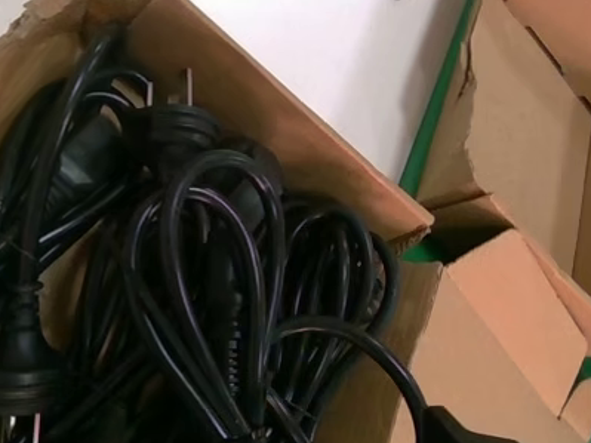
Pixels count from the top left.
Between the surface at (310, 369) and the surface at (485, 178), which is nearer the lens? surface at (310, 369)
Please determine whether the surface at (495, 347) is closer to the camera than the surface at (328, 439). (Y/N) N
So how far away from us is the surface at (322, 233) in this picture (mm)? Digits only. 269
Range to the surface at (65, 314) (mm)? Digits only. 228
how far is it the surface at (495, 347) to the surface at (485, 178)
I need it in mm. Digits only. 130
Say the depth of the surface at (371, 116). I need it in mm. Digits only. 369
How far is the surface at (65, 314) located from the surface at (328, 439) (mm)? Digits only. 131
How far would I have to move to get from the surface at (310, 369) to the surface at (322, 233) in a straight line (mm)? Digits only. 63
